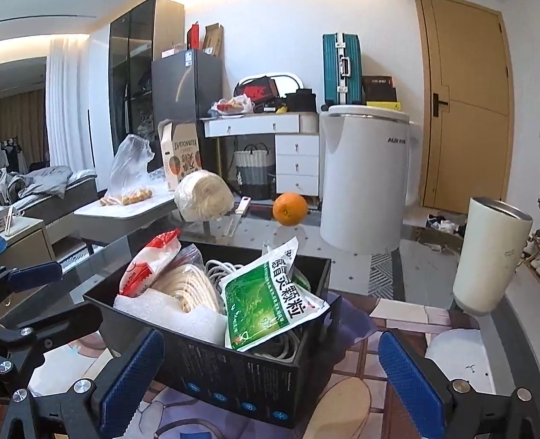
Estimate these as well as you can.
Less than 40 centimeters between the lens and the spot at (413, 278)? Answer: Yes.
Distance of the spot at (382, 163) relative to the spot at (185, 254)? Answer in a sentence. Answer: The actual distance between the spot at (185, 254) and the spot at (382, 163) is close to 28.6 centimeters.
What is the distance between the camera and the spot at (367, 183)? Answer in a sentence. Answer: As far as I can tell, the spot at (367, 183) is 35.9 centimeters from the camera.
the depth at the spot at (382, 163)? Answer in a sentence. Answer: From where the picture was taken, the spot at (382, 163) is about 34.4 centimeters away.
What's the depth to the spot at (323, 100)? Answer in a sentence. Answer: The distance between the camera and the spot at (323, 100) comes out to 187.2 centimeters.
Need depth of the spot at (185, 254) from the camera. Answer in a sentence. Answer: From the viewpoint of this photo, the spot at (185, 254) is 22.1 centimeters away.
